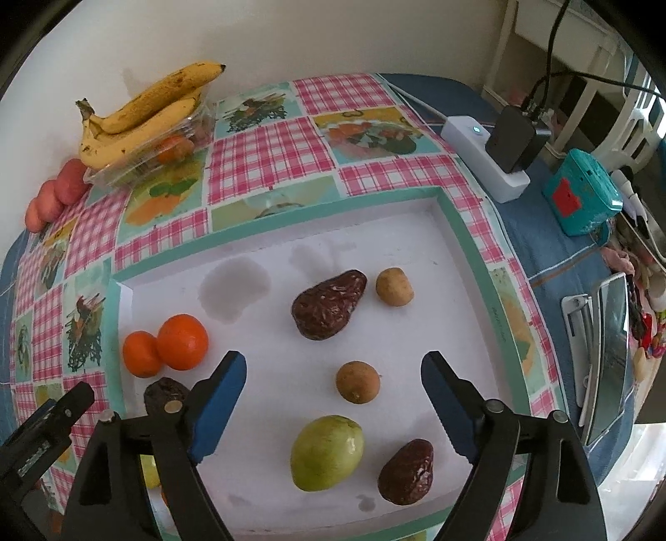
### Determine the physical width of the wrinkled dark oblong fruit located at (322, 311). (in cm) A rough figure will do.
Approximately 3 centimetres.

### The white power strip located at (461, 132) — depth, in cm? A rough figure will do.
I'd estimate 22 centimetres.

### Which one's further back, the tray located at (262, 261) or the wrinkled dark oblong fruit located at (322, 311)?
I think the tray.

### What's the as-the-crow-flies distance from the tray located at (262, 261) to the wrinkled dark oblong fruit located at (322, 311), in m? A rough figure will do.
I'd say 0.07 metres.

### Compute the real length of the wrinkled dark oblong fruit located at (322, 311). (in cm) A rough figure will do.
Approximately 5 centimetres.

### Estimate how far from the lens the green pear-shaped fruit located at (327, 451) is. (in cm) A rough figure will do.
Approximately 11 centimetres.

